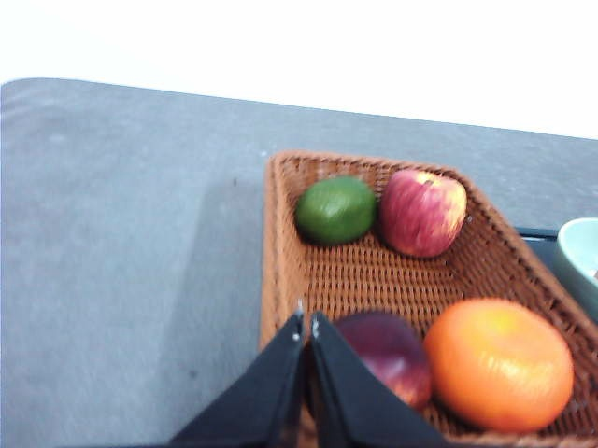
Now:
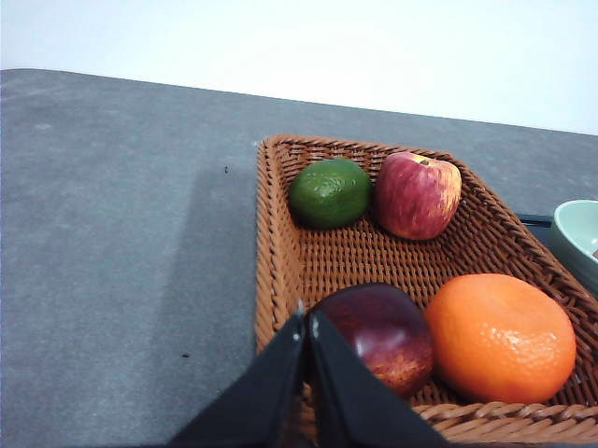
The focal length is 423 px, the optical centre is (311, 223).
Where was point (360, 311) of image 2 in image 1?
[360, 340]
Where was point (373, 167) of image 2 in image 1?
[379, 183]
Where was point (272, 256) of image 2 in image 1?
[277, 280]
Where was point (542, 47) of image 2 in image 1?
[553, 54]
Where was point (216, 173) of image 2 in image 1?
[225, 185]
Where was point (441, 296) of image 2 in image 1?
[442, 322]
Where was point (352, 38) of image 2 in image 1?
[361, 46]
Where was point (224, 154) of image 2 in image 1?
[233, 165]
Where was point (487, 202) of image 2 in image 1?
[491, 221]
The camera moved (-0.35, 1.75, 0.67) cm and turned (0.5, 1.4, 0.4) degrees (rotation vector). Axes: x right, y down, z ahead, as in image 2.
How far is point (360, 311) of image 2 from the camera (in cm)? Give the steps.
In image 1: (360, 340)
Lens distortion: small
Without the rotation = (360, 340) rotated by (-0.5, -1.4, -0.4) degrees = (350, 343)
Parallax in y = 343 − 311 = 32 px
Pixels from centre = 343 − 223 = 120 px
Depth = (focal length × move down − pixels from centre × move ahead) / parallax = (423 × 1.75 − 120 × 0.67) / 32 = (740.25 − 80.4) / 32 = 659.85 / 32 = 20.6 cm
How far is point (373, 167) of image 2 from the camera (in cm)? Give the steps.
In image 1: (379, 183)
Lens distortion: small
Without the rotation = (379, 183) rotated by (-0.5, -1.4, -0.4) degrees = (368, 186)
Parallax in y = 186 − 167 = 19 px
Pixels from centre = 186 − 223 = -37 px
Depth = (focal length × move down − pixels from centre × move ahead) / parallax = (423 × 1.75 − (-37) × 0.67) / 19 = (740.25 − (-24.79)) / 19 = 765.04 / 19 = 40.3 cm
